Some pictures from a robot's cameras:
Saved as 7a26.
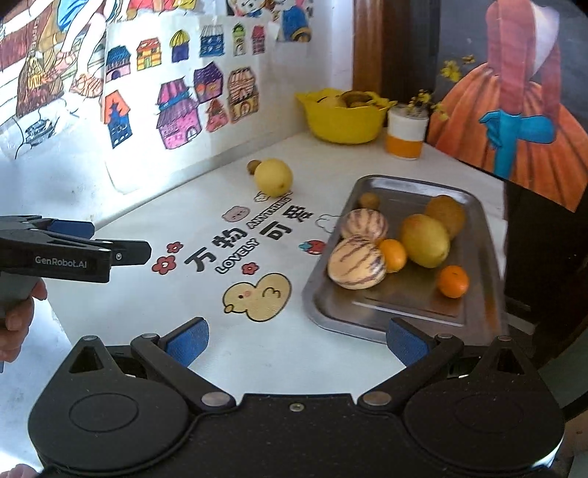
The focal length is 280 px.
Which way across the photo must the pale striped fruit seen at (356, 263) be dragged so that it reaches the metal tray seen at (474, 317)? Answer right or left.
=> right
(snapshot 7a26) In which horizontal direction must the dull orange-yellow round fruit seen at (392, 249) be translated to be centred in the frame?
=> left
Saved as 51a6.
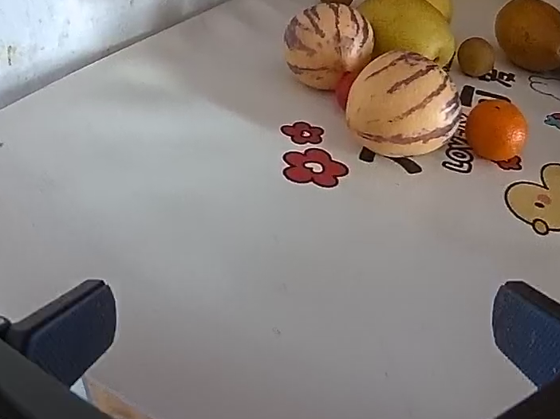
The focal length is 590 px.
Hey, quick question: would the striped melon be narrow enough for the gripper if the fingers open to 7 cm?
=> yes
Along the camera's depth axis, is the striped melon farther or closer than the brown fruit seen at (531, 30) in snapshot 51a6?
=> closer
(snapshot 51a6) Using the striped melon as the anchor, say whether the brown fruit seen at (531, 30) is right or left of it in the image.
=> right
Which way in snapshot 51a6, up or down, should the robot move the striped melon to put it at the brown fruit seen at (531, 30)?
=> up
